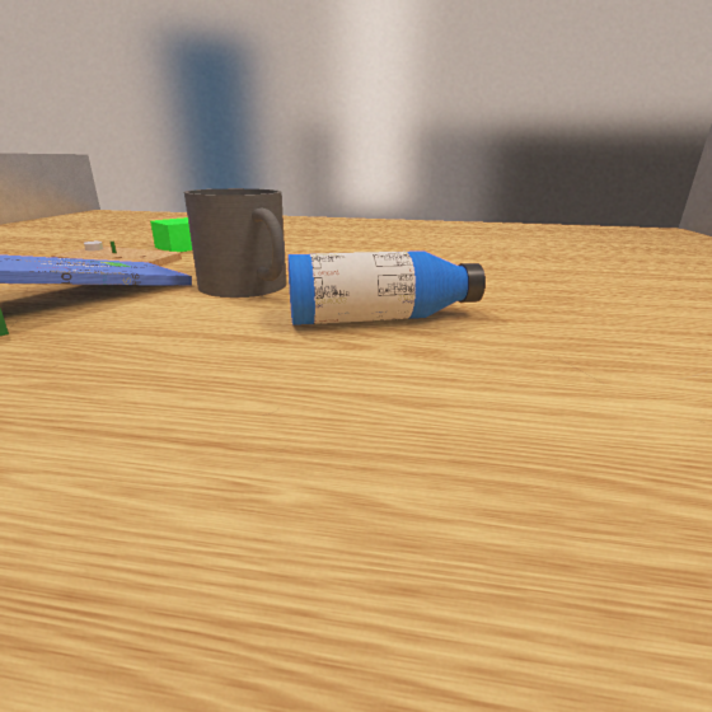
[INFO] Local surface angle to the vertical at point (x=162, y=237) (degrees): 0
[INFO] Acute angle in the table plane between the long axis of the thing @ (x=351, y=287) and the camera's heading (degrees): 79
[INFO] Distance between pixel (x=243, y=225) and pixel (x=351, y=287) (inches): 5
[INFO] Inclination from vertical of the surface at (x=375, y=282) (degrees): 22
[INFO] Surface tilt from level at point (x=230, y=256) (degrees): 90
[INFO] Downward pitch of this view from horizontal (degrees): 25
